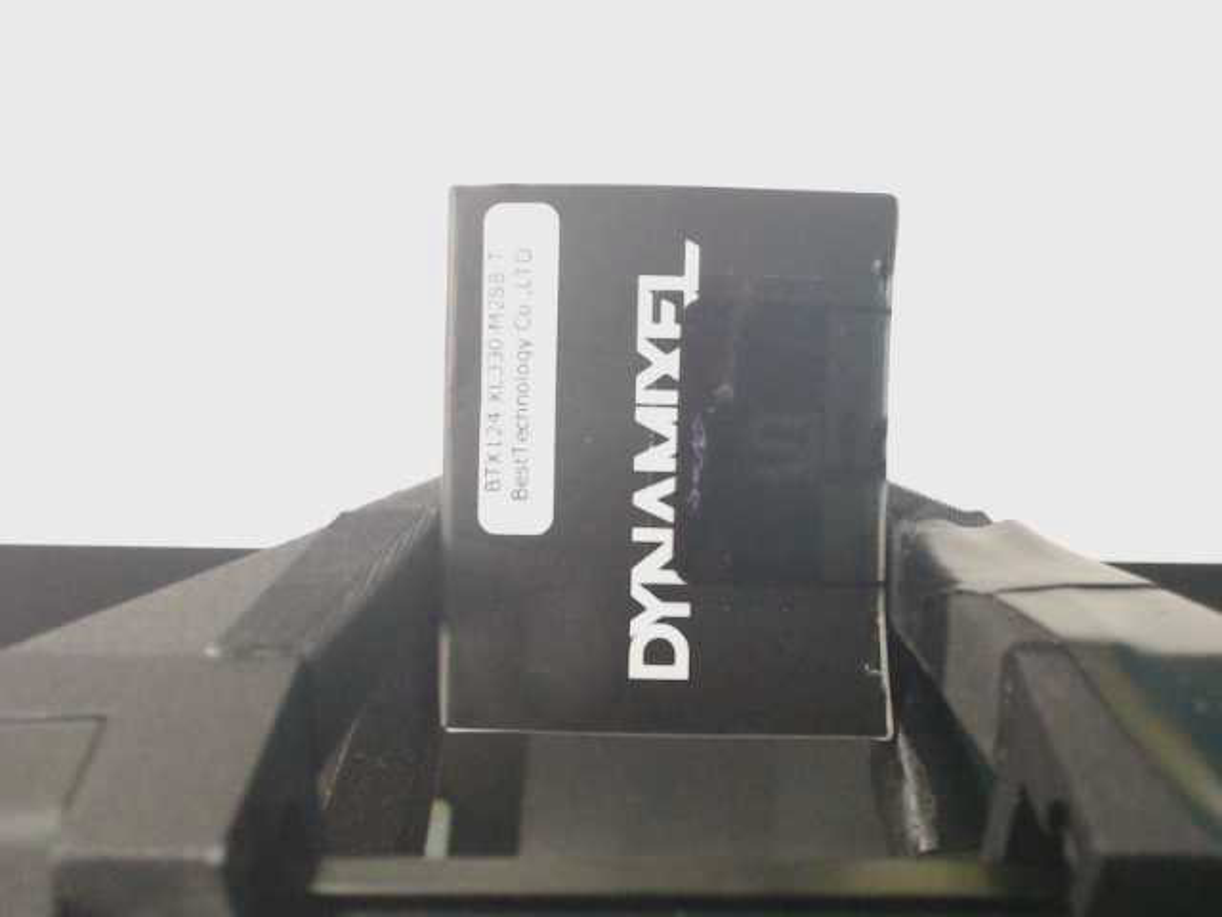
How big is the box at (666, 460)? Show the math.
Physical span ≈ 6.2 cm
Endpoints: (664, 732), (670, 188)
Span in the image = √((670 − 664)² + (732 − 188)²) = 544 px
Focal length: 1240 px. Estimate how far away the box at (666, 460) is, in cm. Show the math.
Depth = focal length × physical span / span in the image = 1240 × 6.2 / 544 = 14.1 cm
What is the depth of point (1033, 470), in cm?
20.7
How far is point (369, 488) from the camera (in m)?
0.214
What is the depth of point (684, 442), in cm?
14.0
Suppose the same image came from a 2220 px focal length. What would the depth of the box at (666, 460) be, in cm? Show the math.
Depth = focal length × physical span / span in the image = 2220 × 6.2 / 544 = 25.3 cm
